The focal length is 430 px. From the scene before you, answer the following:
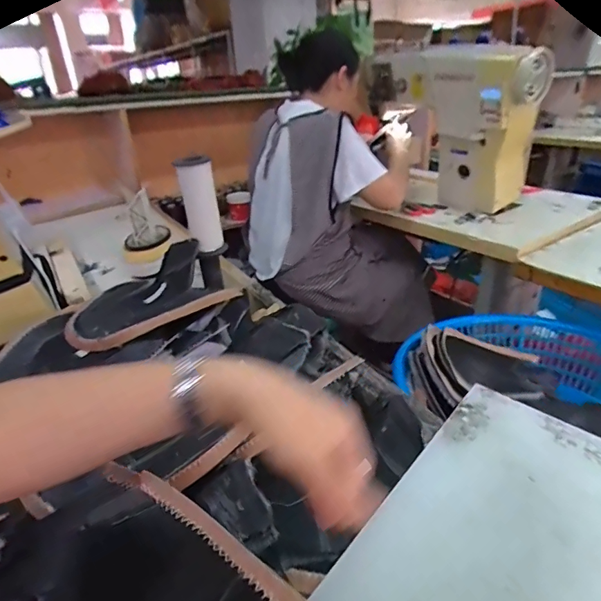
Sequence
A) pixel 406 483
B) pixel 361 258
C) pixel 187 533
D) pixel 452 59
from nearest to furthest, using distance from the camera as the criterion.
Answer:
pixel 187 533
pixel 406 483
pixel 452 59
pixel 361 258

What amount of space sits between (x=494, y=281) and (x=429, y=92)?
1.818 feet

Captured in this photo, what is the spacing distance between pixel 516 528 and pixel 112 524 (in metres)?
0.31

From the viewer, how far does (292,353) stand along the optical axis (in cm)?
53.5

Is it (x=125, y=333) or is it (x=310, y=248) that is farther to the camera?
(x=310, y=248)

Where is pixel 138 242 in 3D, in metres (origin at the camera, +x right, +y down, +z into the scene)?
(-0.326, -0.117, 0.864)

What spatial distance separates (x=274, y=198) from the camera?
48.18 inches

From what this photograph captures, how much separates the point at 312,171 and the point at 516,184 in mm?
574

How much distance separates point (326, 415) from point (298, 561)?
0.581 ft

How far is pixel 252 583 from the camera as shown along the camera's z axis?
28.6cm

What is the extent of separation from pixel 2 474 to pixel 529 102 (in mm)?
1194

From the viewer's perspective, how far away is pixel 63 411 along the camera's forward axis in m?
0.28

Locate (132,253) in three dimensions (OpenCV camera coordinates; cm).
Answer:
(-33.4, -9.4, 85.3)

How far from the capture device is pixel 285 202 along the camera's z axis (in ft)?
3.90

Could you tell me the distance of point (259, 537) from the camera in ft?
1.21

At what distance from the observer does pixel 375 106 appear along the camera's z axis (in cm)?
136.0

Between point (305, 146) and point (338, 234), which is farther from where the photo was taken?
point (338, 234)

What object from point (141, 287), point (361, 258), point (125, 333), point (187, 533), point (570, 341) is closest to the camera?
point (187, 533)

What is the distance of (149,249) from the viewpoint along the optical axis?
0.86 metres

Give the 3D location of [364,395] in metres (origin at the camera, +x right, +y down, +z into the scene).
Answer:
(0.074, 0.111, 0.504)

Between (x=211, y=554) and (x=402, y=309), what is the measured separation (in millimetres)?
1207

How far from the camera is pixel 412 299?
1427 millimetres
